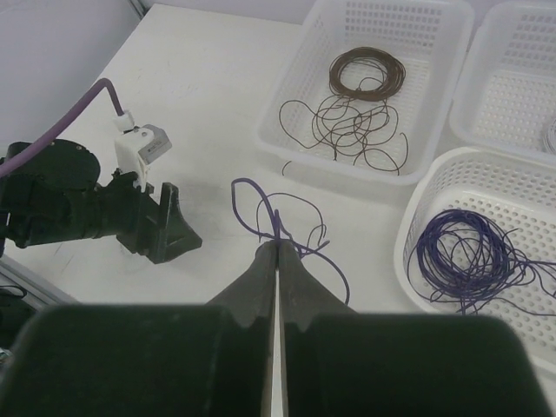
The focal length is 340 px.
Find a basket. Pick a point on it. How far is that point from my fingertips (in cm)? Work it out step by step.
Where the fingertips would meet: at (275, 253), depth ≈ 14.9 cm
Basket: at (426, 34), depth ≈ 59.5 cm
Ahead = object depth - fingertip depth = 59.5 - 14.9 = 44.6 cm
Right of the fingertips ≈ 26.2 cm
Down from the fingertips ≈ -33.4 cm
Distance = sqrt(ahead^2 + right^2 + down^2) = sqrt(44.6^2 + 26.2^2 + (-33.4)^2) = 61.6 cm
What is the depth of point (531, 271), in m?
0.457
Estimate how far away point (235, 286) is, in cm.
9.3
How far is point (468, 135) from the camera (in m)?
0.445
